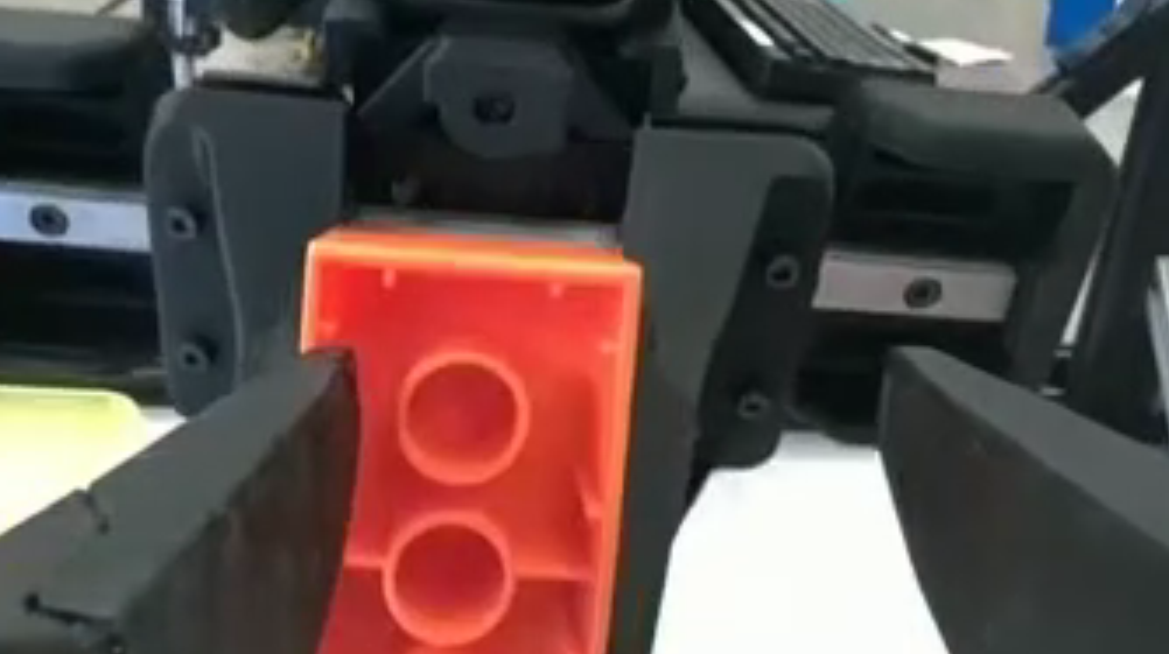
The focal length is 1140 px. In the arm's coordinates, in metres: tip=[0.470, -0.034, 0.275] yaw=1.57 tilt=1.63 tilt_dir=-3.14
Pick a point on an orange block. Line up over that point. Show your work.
Orange block: pixel (484, 323)
Where the gripper would land: (625, 392)
Offset right in the image ~ -0.014 m
Offset up in the image ~ 0.001 m
Image right, in the arm's axes = (cos(yaw), sin(yaw)) = (cos(1.57), sin(1.57)) = (0.001, 1.000)
Image up, in the arm's axes = (-sin(yaw), cos(yaw)) = (-1.000, 0.001)
Move = offset right * image right + offset up * image up = -0.014 * (0.001, 1.000) + 0.001 * (-1.000, 0.001) = (-0.001, -0.014) m
New position = tip + move = (0.470, -0.034) + (-0.001, -0.014) = (0.469, -0.048) m
Distance to move = sqrt((-0.001)**2 + (-0.014)**2) = 0.014 m
Lined up before moving (within 0.02 m)? 0.014 < 0.02, so yes
